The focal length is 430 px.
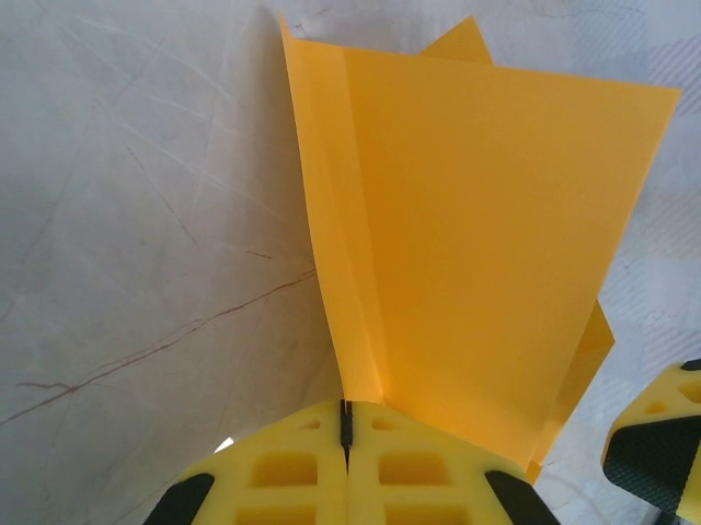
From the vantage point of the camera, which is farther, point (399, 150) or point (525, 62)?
point (525, 62)

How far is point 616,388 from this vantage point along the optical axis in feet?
0.914

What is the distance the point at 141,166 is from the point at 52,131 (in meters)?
0.015

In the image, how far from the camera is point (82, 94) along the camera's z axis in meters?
0.074

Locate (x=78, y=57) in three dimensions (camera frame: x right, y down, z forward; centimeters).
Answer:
(-4.6, -3.6, 7.4)

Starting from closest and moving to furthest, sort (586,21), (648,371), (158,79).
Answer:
1. (158,79)
2. (586,21)
3. (648,371)

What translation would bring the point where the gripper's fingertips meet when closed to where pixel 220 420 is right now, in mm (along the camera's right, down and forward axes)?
(-28, -1, 2)

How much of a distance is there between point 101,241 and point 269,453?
48 mm

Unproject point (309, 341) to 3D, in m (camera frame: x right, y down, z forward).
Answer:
(-0.009, 0.020, 0.110)

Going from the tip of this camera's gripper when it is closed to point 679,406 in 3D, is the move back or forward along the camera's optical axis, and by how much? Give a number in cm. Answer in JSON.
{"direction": "forward", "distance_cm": 1.9}

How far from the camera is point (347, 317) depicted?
0.337 ft

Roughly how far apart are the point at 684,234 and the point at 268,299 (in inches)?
17.19

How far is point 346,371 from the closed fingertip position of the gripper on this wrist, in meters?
0.018

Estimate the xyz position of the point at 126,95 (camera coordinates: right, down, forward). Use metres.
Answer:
(-0.040, -0.031, 0.079)

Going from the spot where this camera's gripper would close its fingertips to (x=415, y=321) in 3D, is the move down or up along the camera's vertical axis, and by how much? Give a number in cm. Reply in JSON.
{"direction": "up", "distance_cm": 2.2}

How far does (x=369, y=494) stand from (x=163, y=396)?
0.049m

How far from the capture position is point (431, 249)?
0.095 meters

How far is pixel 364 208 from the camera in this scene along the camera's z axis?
99mm

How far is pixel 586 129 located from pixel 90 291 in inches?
3.77

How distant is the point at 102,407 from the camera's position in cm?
7.9

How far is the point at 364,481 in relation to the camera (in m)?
0.060

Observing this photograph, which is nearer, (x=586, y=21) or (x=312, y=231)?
(x=312, y=231)

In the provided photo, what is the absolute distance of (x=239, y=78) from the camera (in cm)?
9.4

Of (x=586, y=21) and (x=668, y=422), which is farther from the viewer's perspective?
(x=586, y=21)

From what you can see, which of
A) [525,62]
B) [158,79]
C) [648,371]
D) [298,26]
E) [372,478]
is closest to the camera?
[372,478]

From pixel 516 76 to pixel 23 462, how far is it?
0.362ft

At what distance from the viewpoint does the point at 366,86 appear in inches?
3.55
